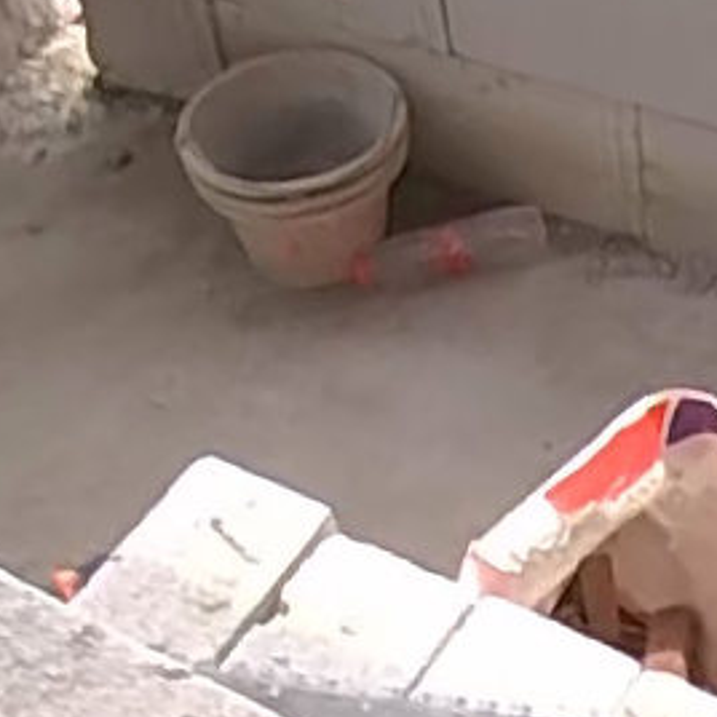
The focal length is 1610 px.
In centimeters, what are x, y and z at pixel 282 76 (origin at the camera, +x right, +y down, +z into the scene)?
(-8.7, -32.8, 189.1)

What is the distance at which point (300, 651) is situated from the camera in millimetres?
878

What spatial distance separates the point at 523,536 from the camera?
1.088m

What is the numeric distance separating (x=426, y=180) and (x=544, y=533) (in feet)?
3.033

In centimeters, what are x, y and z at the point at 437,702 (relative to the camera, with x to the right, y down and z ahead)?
(4.1, 17.8, 84.0)

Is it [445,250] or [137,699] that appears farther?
[445,250]

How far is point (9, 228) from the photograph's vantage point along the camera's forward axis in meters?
2.109

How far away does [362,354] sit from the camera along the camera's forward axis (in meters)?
1.825

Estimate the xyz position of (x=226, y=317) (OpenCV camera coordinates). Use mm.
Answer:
(-152, -49, 1900)

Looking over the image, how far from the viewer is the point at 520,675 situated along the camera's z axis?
839 millimetres

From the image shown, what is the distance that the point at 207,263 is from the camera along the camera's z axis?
196.4cm

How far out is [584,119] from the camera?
1.783m

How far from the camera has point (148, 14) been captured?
82.22 inches

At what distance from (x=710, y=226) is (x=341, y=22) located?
49.7 centimetres

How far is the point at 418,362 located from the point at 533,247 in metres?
0.205

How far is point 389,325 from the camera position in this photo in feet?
6.088

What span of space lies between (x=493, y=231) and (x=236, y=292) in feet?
1.016

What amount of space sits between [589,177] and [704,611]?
2.233 feet

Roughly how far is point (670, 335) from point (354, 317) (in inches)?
14.31
